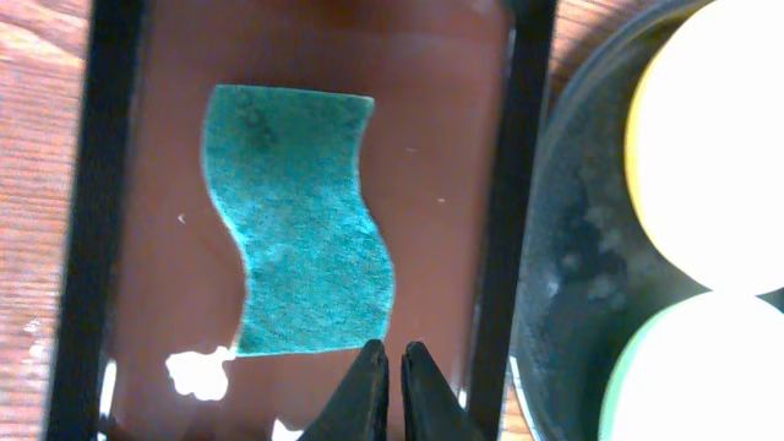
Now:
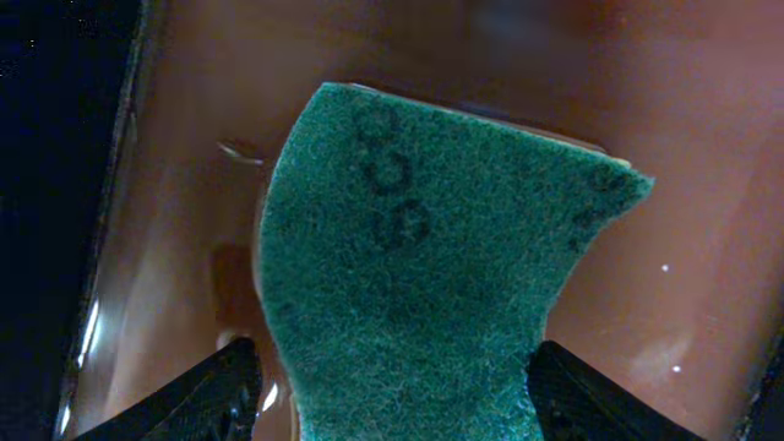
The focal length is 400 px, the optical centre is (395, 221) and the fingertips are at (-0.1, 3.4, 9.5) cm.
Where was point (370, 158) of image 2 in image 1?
[244, 113]
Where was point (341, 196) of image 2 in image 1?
[235, 132]
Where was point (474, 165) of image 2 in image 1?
[290, 108]
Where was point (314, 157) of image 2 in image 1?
[218, 118]
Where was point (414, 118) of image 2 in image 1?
[259, 93]
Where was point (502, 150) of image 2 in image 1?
[301, 99]
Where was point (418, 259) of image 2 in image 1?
[276, 154]
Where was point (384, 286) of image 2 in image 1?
[264, 169]
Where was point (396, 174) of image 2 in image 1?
[257, 118]
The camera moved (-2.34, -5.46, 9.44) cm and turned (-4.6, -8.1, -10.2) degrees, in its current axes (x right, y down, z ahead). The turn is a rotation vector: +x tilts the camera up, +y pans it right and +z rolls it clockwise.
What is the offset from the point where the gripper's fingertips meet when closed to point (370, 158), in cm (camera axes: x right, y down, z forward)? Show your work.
Same point in image 1: (244, 113)
Lens distortion: small
Without the rotation = (244, 113) rotated by (4.6, 8.1, 10.2) degrees = (326, 63)
Parallax in y = 63 - 158 = -95 px
Pixels from centre = 63 - 221 = -158 px
Depth = (focal length · move down - pixels from centre · move ahead) / parallax = (400 · (-5.46) - (-158) · 9.44) / (-95) = (-2184 - (-1491.52)) / (-95) = -692.48 / (-95) = 7.3 cm
Right of the camera = (x - centre x) · depth / focal length = (370 - 395) · 7.3 / 400 = -0.5 cm
Down from the camera = (y - centre y) · depth / focal length = (158 - 221) · 7.3 / 400 = -1.1 cm
Offset = (right, down, depth) - fingertips = (-0.5, -1.1, 7.3) - (-0.1, 3.4, 9.5) = (-0.4, -4.5, -2.2) cm
Between the fingers? no
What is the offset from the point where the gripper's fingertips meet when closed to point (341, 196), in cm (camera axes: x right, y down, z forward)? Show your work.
Same point in image 1: (235, 132)
Lens distortion: small
Without the rotation = (235, 132) rotated by (4.6, 8.1, 10.2) degrees = (315, 81)
Parallax in y = 81 - 196 = -115 px
Pixels from centre = 81 - 221 = -140 px
Depth = (focal length · move down - pixels from centre · move ahead) / parallax = (400 · (-5.46) - (-140) · 9.44) / (-115) = (-2184 - (-1321.6)) / (-115) = -862.4 / (-115) = 7.5 cm
Right of the camera = (x - centre x) · depth / focal length = (341 - 395) · 7.5 / 400 = -1.0 cm
Down from the camera = (y - centre y) · depth / focal length = (196 - 221) · 7.5 / 400 = -0.5 cm
Offset = (right, down, depth) - fingertips = (-1.0, -0.5, 7.5) - (-0.1, 3.4, 9.5) = (-0.9, -3.9, -2.0) cm
Between the fingers? no
